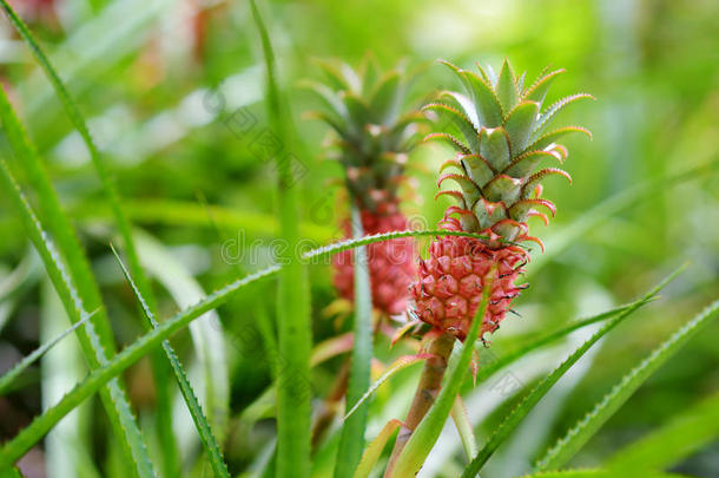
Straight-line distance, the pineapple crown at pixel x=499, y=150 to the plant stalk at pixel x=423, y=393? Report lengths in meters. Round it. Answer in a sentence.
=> A straight line from the pineapple crown at pixel x=499, y=150 to the plant stalk at pixel x=423, y=393 would be 0.11 m long.
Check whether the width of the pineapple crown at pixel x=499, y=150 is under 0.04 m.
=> no
